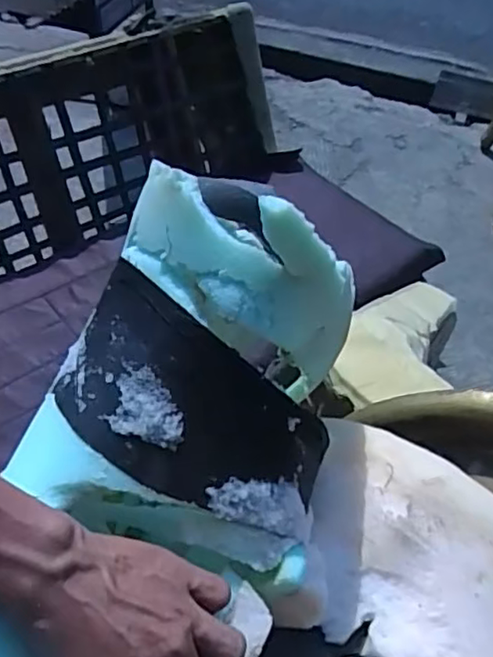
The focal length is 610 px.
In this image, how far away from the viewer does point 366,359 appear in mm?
996

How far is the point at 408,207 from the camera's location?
2.264 metres

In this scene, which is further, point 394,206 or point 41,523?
point 394,206

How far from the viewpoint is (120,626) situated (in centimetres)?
35.7

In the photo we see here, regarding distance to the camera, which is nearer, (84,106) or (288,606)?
(288,606)

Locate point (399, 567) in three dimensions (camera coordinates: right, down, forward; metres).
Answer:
(0.112, 0.175, 0.482)

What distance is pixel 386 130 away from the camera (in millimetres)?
2604

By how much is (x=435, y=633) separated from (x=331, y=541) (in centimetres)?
9.0

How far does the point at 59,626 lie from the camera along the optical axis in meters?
0.347

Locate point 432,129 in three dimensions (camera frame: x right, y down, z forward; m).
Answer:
(0.809, -0.871, 2.631)

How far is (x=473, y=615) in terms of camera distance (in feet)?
1.566

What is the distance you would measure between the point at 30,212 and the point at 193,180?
1.311 meters

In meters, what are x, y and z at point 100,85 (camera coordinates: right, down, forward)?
(-0.422, -0.704, 1.692)

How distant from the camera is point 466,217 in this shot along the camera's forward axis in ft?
7.403

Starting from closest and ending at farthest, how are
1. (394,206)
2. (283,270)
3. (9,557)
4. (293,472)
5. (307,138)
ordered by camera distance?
(9,557), (283,270), (293,472), (394,206), (307,138)

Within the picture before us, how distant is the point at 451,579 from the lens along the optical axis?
48.3 centimetres

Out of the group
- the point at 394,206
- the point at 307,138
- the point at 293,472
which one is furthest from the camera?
the point at 307,138

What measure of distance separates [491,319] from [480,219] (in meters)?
0.467

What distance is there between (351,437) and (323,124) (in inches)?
90.78

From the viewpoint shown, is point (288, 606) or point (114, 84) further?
point (114, 84)

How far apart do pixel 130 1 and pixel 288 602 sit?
252.5cm

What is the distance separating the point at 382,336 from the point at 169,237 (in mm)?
695

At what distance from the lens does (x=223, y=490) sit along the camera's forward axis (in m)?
0.420
